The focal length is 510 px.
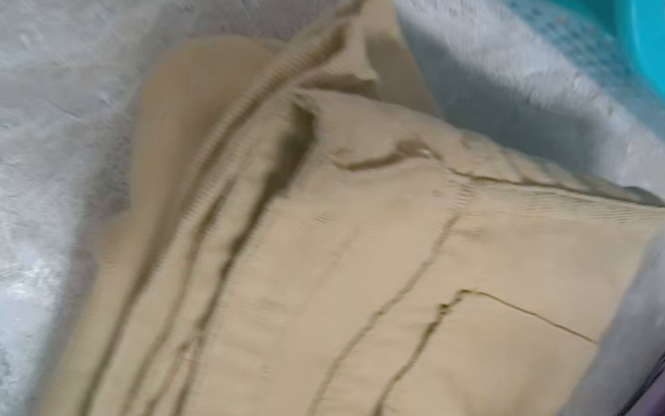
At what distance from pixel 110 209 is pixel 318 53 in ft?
0.301

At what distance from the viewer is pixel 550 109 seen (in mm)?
272

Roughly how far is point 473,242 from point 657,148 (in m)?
0.196

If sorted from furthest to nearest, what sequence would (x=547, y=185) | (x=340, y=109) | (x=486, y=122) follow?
(x=486, y=122) > (x=547, y=185) > (x=340, y=109)

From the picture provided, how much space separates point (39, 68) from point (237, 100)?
0.063 m

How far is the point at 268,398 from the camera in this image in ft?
0.674

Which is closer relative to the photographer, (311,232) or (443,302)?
(311,232)

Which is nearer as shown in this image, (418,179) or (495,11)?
(418,179)

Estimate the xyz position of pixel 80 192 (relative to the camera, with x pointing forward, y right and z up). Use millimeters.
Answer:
(179, -89, 5)

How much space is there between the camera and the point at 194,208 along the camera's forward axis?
0.560 feet

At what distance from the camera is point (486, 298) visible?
0.229m

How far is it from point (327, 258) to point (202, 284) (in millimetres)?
46

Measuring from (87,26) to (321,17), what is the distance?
8.2 cm

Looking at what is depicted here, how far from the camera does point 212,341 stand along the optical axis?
0.606 feet

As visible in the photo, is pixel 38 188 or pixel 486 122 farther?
pixel 486 122

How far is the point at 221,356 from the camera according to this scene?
0.617 feet

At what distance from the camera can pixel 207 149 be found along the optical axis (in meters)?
0.171

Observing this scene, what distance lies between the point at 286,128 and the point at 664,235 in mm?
317

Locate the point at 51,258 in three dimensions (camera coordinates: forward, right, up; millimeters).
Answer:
(181, -101, -17)

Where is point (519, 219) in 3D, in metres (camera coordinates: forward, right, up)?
(0.209, 0.076, -0.005)

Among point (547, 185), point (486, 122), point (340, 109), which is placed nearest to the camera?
point (340, 109)

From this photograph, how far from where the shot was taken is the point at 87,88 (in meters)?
0.170

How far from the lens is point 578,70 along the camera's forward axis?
267 mm
